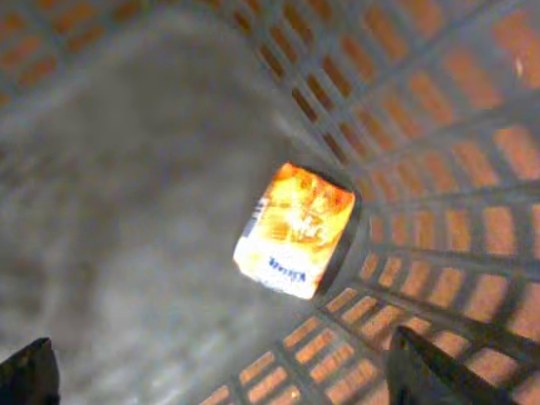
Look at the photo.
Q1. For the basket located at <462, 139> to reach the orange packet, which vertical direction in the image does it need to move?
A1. Down

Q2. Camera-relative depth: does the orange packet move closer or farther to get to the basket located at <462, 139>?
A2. Closer

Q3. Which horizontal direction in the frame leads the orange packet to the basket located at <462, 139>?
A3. Right

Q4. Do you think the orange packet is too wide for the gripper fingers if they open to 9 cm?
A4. No

